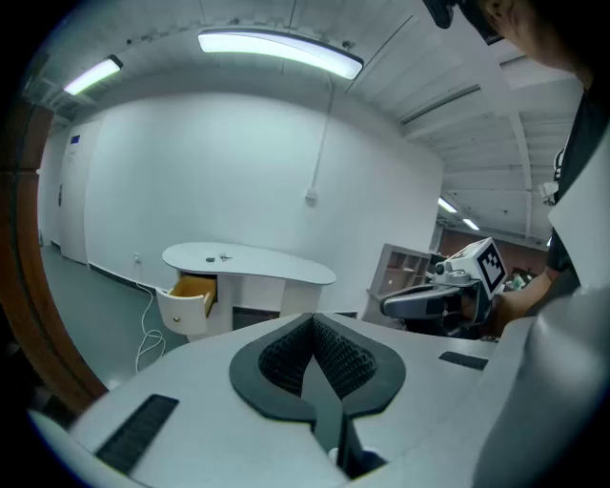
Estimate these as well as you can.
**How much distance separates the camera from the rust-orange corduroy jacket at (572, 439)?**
not in view

**Measure the straight-line distance from the point at (399, 126) to the point at (438, 187).**
1064 millimetres

**what's the real distance the point at (235, 159) to the point at (205, 163)**
291 millimetres

**The table at (277, 268) — depth?**
946 millimetres

